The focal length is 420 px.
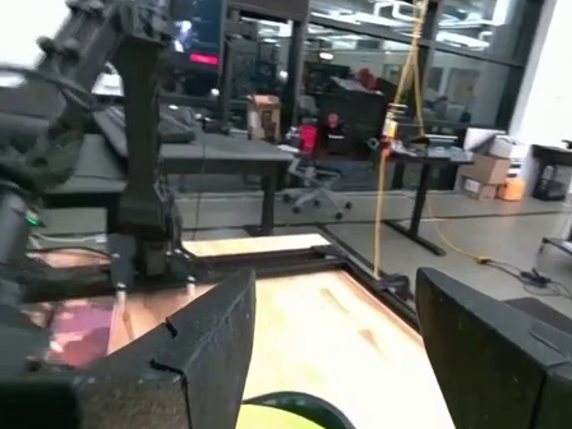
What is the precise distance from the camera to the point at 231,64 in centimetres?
155.7

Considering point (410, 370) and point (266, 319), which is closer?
point (410, 370)

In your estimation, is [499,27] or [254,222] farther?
[499,27]

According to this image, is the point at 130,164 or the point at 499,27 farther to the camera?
the point at 499,27

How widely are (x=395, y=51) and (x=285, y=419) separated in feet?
15.928

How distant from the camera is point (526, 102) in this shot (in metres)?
5.263

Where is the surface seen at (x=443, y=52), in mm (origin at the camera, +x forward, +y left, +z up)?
(4963, -1934, 1976)

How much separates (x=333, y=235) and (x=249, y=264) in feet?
9.137

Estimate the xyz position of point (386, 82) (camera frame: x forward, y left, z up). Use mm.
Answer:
(2655, -653, 857)

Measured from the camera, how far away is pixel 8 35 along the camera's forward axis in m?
2.715

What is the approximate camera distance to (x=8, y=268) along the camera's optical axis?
11.68 inches

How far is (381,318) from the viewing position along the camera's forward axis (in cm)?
68.5

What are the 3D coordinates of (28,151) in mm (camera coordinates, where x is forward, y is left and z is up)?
(307, 188, 46)

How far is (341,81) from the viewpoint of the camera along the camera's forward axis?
2.489 meters

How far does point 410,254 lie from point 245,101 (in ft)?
6.025

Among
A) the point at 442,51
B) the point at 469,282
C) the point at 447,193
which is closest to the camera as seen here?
the point at 469,282

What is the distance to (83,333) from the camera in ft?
1.813

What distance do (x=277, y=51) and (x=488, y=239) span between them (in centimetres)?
267.9

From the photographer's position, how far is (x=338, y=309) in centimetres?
69.7

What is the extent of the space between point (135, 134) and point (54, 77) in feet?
0.663

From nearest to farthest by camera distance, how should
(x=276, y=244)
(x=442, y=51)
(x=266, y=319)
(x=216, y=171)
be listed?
(x=266, y=319)
(x=276, y=244)
(x=216, y=171)
(x=442, y=51)

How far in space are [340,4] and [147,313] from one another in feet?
14.607

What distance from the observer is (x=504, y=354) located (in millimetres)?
67
